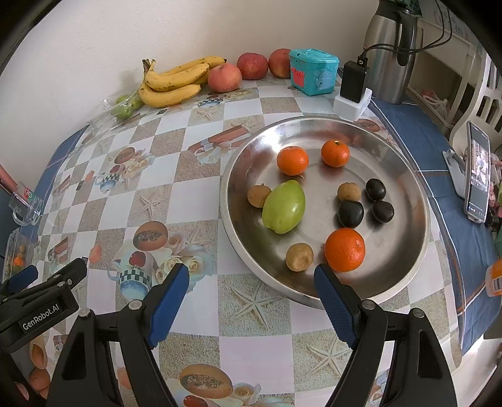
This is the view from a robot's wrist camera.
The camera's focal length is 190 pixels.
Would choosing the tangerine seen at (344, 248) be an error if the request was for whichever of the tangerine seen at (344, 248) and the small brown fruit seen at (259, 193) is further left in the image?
Yes

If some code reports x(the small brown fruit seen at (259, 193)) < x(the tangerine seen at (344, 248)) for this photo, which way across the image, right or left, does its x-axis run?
Right

